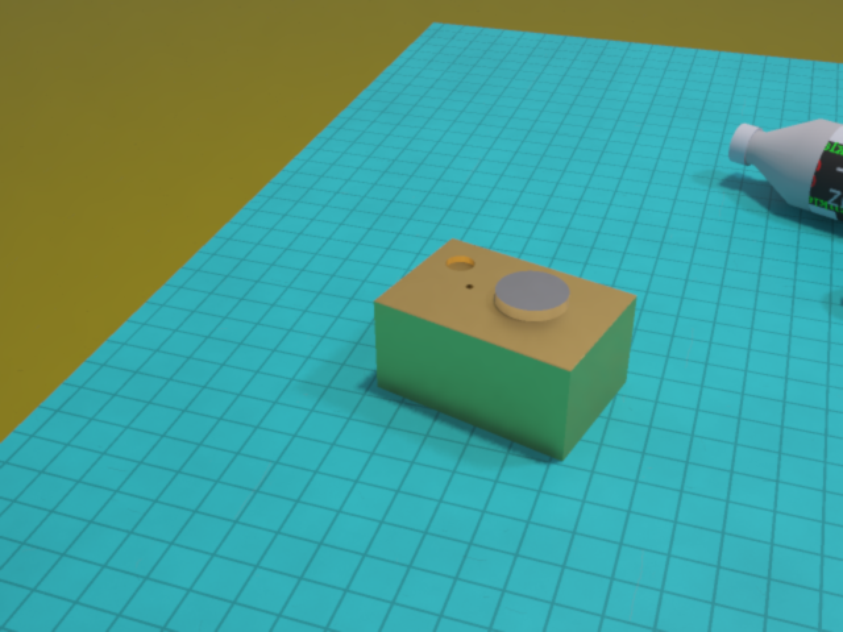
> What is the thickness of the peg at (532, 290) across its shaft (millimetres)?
Approximately 40 mm.
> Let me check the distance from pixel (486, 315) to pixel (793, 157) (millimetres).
Approximately 316 mm.
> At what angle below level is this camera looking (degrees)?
Approximately 34 degrees.
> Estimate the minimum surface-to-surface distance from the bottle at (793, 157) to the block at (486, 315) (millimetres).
Approximately 241 mm.
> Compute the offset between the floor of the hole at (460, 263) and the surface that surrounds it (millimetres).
Approximately 4 mm.
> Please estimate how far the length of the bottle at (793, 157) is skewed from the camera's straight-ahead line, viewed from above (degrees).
Approximately 48 degrees.
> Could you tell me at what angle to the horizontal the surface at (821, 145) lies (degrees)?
Approximately 39 degrees.
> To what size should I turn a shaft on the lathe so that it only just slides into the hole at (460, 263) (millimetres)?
Approximately 17 mm.
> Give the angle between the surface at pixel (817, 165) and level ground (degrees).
Approximately 64 degrees.
